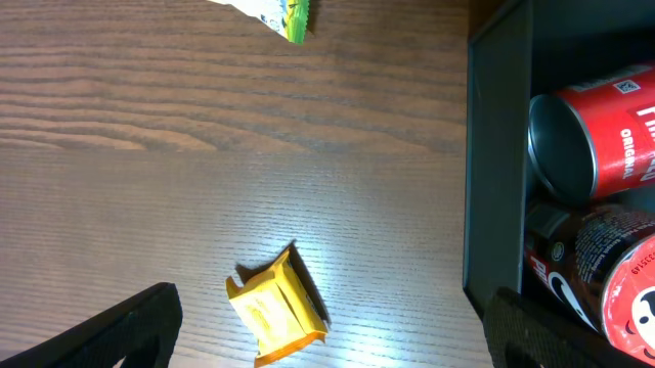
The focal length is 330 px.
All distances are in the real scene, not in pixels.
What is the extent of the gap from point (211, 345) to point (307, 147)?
0.622ft

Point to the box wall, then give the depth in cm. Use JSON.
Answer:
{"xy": [499, 153], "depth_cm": 18.4}

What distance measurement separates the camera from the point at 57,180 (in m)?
0.278

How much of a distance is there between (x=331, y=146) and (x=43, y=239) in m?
0.266

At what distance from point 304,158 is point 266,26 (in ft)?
0.329

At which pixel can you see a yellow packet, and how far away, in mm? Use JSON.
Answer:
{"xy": [278, 306], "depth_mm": 242}

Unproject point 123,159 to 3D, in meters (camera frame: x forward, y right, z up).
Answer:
(0.268, -0.168, 0.019)

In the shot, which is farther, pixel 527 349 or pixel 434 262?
pixel 434 262

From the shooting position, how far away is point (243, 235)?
26.6 centimetres

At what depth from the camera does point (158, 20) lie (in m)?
0.249

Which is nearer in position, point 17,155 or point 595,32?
point 595,32

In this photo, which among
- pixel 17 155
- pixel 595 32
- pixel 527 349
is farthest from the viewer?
pixel 17 155

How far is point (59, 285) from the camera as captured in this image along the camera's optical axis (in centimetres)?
29.3

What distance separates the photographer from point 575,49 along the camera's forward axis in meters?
0.218

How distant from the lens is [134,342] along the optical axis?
0.248 ft

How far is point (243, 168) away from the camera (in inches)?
10.15

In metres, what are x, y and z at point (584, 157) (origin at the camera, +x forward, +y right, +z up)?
(0.169, 0.131, 0.013)

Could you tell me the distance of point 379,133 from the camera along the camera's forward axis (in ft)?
0.795

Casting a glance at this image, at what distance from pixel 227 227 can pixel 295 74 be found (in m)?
0.131
